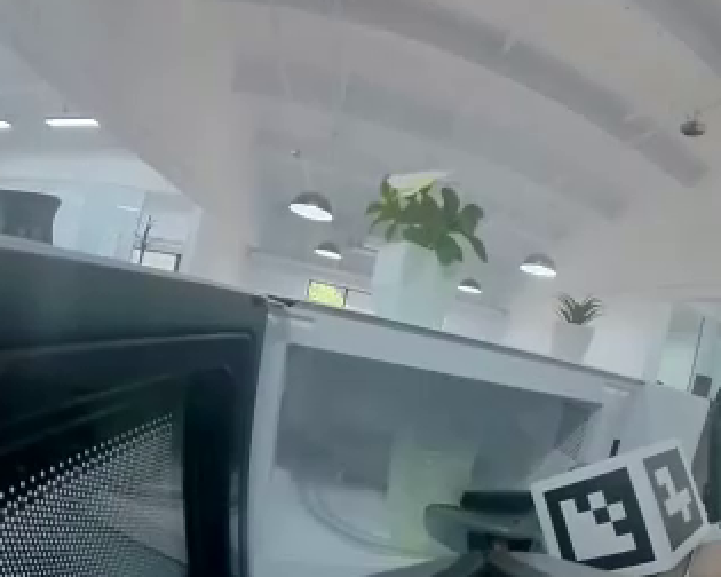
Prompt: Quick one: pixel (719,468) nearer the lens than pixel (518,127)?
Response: Yes.

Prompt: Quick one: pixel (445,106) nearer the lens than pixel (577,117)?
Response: No.

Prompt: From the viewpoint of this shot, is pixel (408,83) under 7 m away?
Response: Yes.

